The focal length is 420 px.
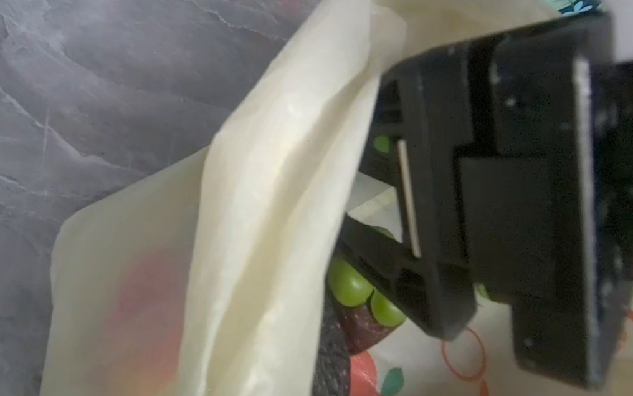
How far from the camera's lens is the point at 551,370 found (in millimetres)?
102

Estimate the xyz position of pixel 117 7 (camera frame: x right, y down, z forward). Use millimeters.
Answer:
(-133, -119, 253)

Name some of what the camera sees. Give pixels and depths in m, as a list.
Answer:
- floppy pale-yellow plastic bag [266, 165]: 0.091 m

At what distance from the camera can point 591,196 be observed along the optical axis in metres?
0.091

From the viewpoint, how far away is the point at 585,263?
0.307ft

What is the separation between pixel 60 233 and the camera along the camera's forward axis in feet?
0.577

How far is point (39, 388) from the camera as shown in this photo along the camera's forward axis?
150mm

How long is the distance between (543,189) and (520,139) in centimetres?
1.0

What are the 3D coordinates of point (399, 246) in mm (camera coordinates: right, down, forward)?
(21, 12, 127)

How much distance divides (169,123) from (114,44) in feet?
0.205

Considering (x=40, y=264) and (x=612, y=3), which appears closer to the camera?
(x=612, y=3)

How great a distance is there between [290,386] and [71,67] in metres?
0.217

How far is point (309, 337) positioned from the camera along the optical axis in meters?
0.089

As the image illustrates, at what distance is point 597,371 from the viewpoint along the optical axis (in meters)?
0.098

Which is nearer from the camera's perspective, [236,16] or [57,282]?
[57,282]

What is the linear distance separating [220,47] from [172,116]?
7.4 centimetres

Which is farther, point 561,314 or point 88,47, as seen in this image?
point 88,47

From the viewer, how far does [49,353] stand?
15.6cm
